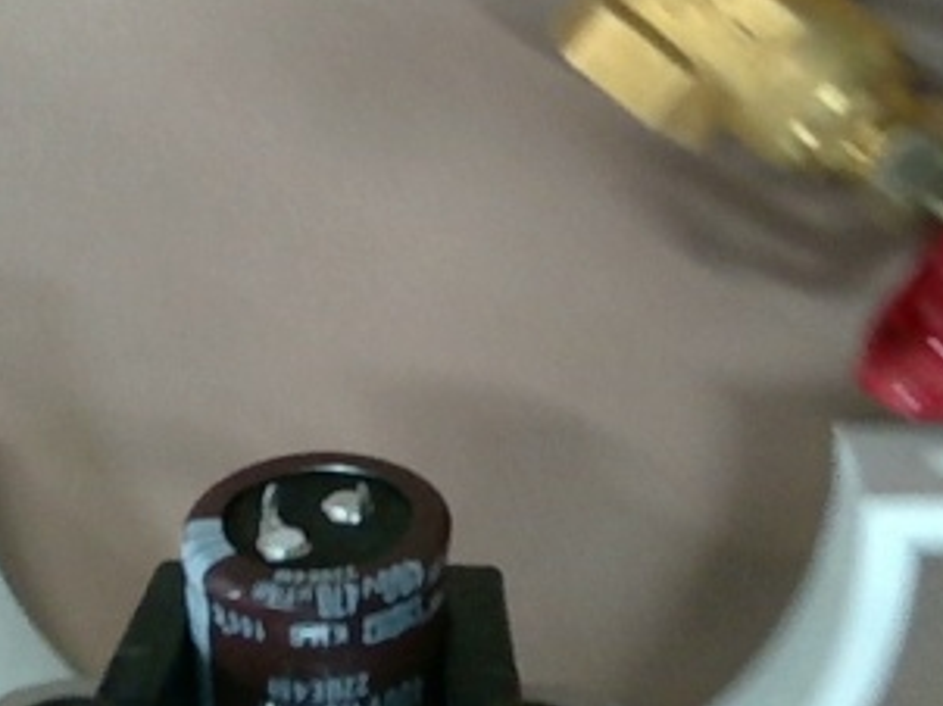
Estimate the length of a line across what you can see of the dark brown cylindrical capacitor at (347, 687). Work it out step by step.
Physical size ≈ 2.7 cm
Opposite edges: (201, 687), (441, 687)
Size in the image = 441 - 201 = 240 px
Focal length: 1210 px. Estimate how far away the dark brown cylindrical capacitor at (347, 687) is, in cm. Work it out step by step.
Distance = focal length * physical size / size in the image = 1210 * 2.7 / 240 = 13.6 cm
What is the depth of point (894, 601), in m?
0.17
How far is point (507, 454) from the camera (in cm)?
20.0
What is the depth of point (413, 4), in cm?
18.2
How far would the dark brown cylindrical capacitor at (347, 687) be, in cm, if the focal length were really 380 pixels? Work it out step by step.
Distance = focal length * physical size / size in the image = 380 * 2.7 / 240 = 4.3 cm
